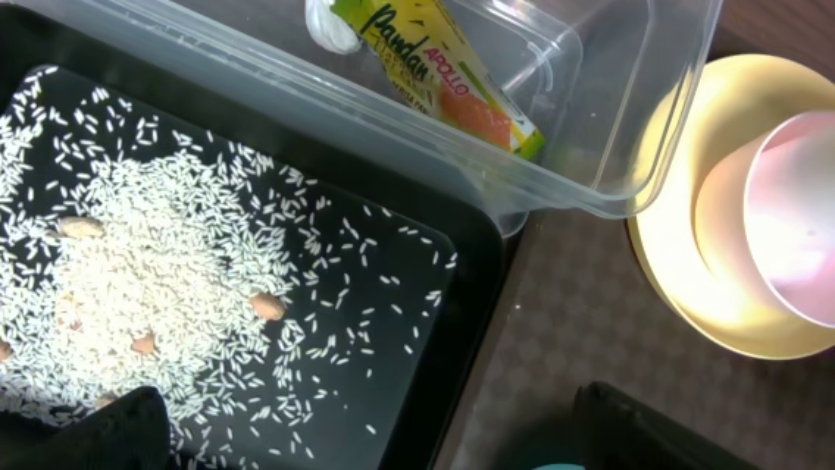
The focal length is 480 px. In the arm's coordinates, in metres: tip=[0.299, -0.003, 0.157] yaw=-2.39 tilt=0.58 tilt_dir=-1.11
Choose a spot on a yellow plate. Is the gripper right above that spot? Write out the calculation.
Yellow plate: at (757, 88)
Spot straight below the gripper: (308, 331)
Offset right in the image: about 0.287 m
Offset up in the image: about 0.155 m
Image right, in the arm's axes = (cos(yaw), sin(yaw)) = (cos(-2.39), sin(-2.39)) = (-0.731, -0.683)
Image up, in the arm's axes = (-sin(yaw), cos(yaw)) = (0.683, -0.731)
Move = offset right * image right + offset up * image up = 0.287 * (-0.731, -0.683) + 0.155 * (0.683, -0.731) = (-0.104, -0.309) m
Target = tip + move = (0.299, -0.003) + (-0.104, -0.309) = (0.195, -0.312) m
Length of the move = sqrt((-0.104)^2 + (-0.309)^2) = 0.326 m
Lined up (within 0.02 m)? 0.326 >= 0.02, so no
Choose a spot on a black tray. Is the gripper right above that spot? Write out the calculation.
Black tray: at (0, 41)
Spot straight below the gripper: (308, 331)
Offset right in the image: about -0.148 m
Offset up in the image: about 0.137 m
Image right, in the arm's axes = (cos(yaw), sin(yaw)) = (cos(-2.39), sin(-2.39)) = (-0.731, -0.683)
Image up, in the arm's axes = (-sin(yaw), cos(yaw)) = (0.683, -0.731)
Move = offset right * image right + offset up * image up = -0.148 * (-0.731, -0.683) + 0.137 * (0.683, -0.731) = (0.202, 0.001) m
Target = tip + move = (0.299, -0.003) + (0.202, 0.001) = (0.501, -0.002) m
Length of the move = sqrt(0.202^2 + 0.001^2) = 0.202 m
Lined up (within 0.02 m)? 0.202 >= 0.02, so no
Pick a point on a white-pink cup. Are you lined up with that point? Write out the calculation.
White-pink cup: at (765, 209)
Spot straight below the gripper: (308, 331)
Offset right in the image: about 0.272 m
Offset up in the image: about 0.073 m
Image right, in the arm's axes = (cos(yaw), sin(yaw)) = (cos(-2.39), sin(-2.39)) = (-0.731, -0.683)
Image up, in the arm's axes = (-sin(yaw), cos(yaw)) = (0.683, -0.731)
Move = offset right * image right + offset up * image up = 0.272 * (-0.731, -0.683) + 0.073 * (0.683, -0.731) = (-0.149, -0.239) m
Target = tip + move = (0.299, -0.003) + (-0.149, -0.239) = (0.150, -0.242) m
Length of the move = sqrt((-0.149)^2 + (-0.239)^2) = 0.282 m
Lined up (within 0.02 m)? 0.282 >= 0.02, so no
